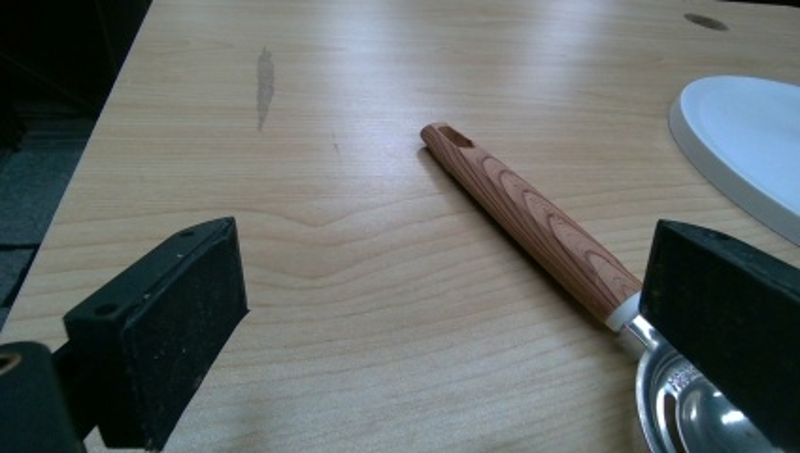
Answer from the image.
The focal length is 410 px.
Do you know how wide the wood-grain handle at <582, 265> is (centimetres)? 1.9cm
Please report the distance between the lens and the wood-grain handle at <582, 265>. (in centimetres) 14.1cm
